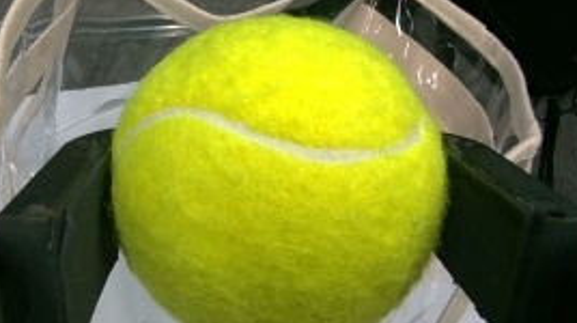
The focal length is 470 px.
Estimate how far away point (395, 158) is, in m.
0.073
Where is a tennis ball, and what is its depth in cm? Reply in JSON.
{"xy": [278, 184], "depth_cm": 6.8}
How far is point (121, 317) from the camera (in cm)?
30.5
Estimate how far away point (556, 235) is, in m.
0.066
